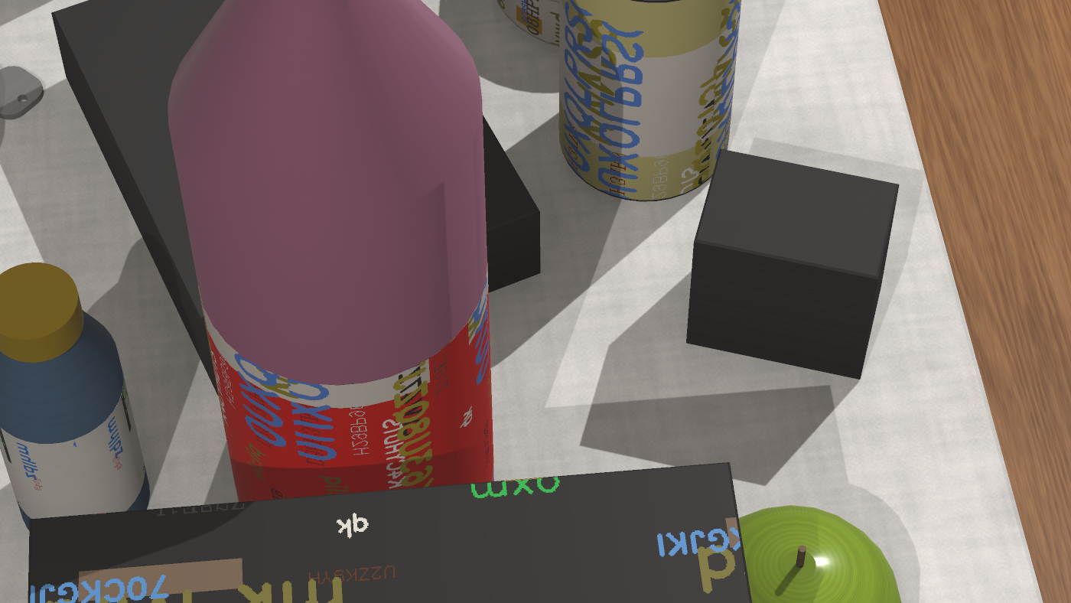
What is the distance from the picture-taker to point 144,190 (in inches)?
37.87

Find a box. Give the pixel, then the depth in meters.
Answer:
[789,262], 0.914 meters

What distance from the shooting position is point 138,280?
0.99 metres

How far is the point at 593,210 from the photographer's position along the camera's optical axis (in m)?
1.01

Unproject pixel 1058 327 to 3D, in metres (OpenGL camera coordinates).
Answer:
(0.373, -0.018, -1.874)

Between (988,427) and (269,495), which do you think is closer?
(269,495)

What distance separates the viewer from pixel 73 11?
101.3cm

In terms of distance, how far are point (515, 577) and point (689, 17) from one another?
268mm

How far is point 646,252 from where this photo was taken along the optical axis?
995 millimetres

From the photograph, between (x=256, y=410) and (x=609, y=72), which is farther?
(x=609, y=72)

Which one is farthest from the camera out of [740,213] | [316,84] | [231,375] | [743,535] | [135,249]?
[135,249]

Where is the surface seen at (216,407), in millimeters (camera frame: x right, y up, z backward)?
(-116, -38, -955)

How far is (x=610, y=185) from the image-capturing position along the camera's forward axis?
3.281ft

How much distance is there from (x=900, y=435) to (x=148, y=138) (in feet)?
0.97

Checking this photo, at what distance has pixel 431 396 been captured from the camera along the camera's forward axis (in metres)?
0.80

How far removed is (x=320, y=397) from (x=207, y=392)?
187 mm

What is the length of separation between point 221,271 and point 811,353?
281 mm

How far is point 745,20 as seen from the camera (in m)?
1.06
